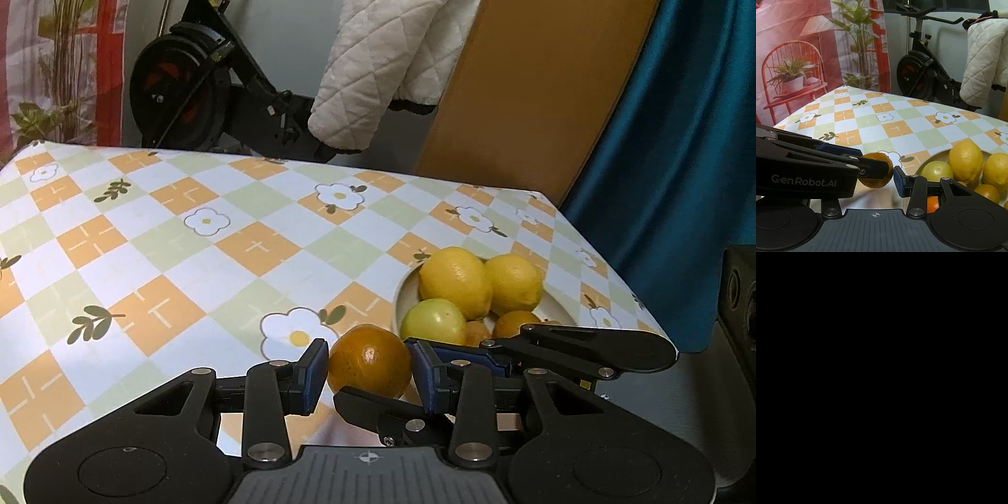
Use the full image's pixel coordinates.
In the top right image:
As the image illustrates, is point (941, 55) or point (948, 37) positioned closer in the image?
point (948, 37)

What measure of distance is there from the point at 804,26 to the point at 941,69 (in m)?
0.971

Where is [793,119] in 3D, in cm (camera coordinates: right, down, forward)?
(-28.1, -2.3, 40.0)

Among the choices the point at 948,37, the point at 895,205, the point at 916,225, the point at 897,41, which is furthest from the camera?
the point at 897,41

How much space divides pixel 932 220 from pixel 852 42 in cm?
102.1

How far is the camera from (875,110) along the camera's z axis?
39.5 centimetres

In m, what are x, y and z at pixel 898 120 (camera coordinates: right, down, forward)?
(0.039, -0.014, 0.345)

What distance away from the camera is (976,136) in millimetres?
272

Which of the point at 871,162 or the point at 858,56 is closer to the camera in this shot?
the point at 871,162

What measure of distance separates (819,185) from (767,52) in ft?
3.075

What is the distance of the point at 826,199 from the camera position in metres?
0.068

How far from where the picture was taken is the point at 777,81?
2.267 ft

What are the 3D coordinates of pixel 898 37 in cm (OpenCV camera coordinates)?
(18.0, -92.8, 131.5)

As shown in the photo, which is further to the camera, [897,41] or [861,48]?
[897,41]

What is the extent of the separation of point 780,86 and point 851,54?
0.508 metres

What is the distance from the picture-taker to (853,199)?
183mm

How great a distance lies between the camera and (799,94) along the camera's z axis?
32.15 inches

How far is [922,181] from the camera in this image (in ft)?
0.290

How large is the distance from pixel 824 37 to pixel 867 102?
2.103 feet

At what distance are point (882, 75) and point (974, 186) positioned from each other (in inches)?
40.69

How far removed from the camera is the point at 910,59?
1.141 m

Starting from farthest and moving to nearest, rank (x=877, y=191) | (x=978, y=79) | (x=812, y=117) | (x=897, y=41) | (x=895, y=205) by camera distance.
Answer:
(x=897, y=41)
(x=978, y=79)
(x=812, y=117)
(x=877, y=191)
(x=895, y=205)

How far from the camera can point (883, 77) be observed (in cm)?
108.8
